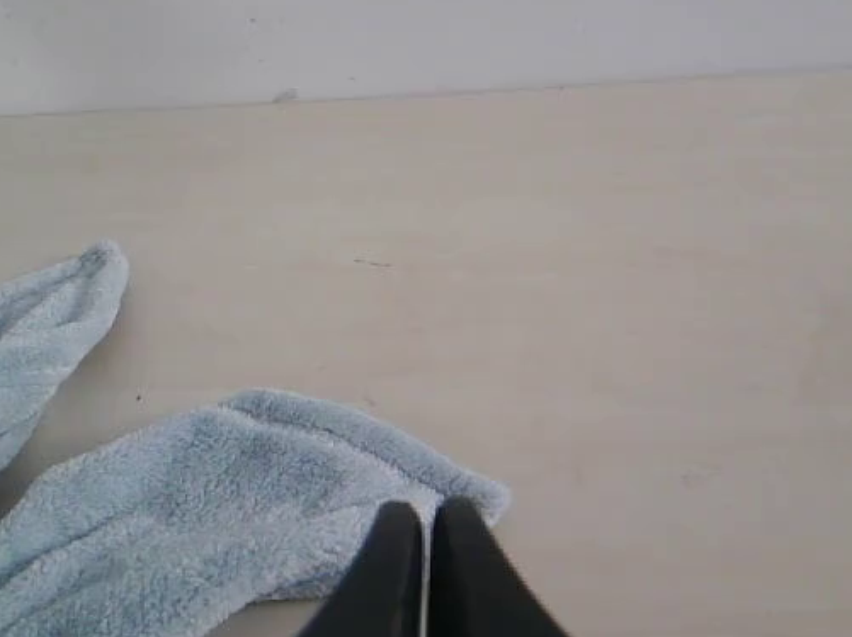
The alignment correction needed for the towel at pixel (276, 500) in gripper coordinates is 5.7cm to the left and 9.7cm down.
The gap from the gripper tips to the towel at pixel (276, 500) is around 20.9cm.
